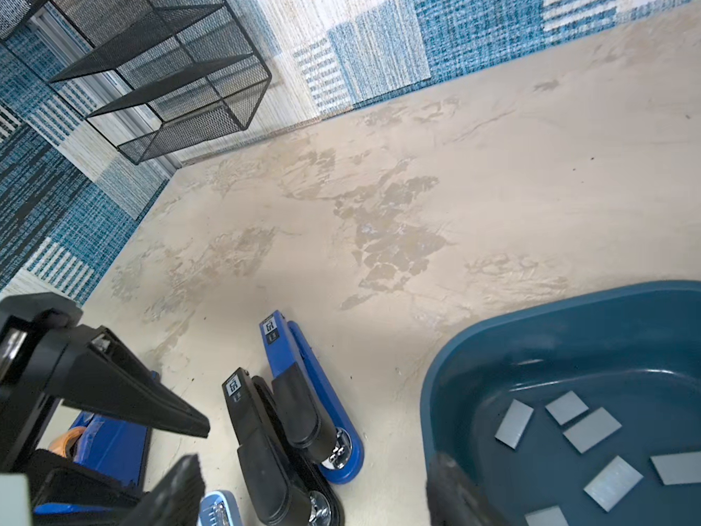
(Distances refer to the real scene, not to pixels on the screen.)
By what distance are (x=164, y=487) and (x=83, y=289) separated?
78.8 centimetres

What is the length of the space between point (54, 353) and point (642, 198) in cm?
38.4

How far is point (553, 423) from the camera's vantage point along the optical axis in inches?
8.82

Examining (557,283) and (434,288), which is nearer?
(557,283)

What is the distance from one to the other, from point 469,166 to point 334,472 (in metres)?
0.31

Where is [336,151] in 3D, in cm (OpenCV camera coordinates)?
(-2.3, -15.2, 52.6)

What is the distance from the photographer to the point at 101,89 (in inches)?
28.16

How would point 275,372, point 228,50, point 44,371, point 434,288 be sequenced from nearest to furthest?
point 44,371, point 275,372, point 434,288, point 228,50

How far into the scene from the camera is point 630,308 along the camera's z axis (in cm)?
19.6

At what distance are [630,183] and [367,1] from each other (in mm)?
391

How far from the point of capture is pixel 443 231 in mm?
354

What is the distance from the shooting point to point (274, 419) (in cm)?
29.1

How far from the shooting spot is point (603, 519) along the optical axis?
19.1 centimetres

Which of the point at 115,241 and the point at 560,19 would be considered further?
the point at 115,241

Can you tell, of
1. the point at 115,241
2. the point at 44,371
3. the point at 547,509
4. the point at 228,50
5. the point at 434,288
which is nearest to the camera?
the point at 44,371

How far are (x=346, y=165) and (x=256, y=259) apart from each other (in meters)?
0.17

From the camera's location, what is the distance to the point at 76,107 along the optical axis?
682mm

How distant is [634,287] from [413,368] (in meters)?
0.15

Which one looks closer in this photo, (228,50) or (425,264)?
(425,264)

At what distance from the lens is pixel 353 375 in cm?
30.2

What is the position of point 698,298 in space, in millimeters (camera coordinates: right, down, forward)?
(160, 16, 182)

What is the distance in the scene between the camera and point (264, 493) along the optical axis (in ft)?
0.68

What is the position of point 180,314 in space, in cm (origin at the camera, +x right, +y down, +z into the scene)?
(-23.4, 6.6, 46.1)
